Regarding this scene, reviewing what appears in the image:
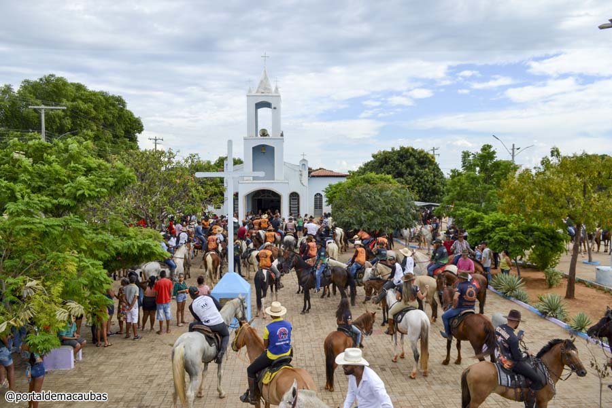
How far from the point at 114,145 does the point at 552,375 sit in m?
42.6

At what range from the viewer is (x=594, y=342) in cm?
1041

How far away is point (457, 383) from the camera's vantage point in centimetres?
856

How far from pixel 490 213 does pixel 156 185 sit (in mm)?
14102

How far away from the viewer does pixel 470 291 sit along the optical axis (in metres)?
8.77

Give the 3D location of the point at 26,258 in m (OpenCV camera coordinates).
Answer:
(-4.89, 0.95, 7.82)

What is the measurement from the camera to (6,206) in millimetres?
7816

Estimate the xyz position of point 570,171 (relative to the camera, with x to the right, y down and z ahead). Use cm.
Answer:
(798, -99, 1346)

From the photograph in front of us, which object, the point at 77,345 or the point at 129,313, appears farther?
the point at 129,313

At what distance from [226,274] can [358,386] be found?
24.5 ft

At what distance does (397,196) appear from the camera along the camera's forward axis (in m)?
23.1

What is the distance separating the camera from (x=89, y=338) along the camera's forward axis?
11.4 meters

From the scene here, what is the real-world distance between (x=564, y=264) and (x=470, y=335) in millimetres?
14866

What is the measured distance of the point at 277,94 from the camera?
3662 centimetres

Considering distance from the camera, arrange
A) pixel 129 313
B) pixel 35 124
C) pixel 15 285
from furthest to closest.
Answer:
1. pixel 35 124
2. pixel 129 313
3. pixel 15 285

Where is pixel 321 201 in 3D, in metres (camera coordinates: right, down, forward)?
(1.56, -0.23, 43.66)

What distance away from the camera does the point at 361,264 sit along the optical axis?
14.6 meters

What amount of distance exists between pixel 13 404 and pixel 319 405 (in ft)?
20.9

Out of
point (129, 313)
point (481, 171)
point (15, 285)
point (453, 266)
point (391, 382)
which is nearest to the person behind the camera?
point (15, 285)

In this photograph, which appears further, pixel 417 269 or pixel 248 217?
pixel 248 217

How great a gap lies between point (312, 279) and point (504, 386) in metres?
7.47

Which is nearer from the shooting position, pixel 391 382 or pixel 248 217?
pixel 391 382

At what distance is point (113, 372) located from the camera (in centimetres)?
924
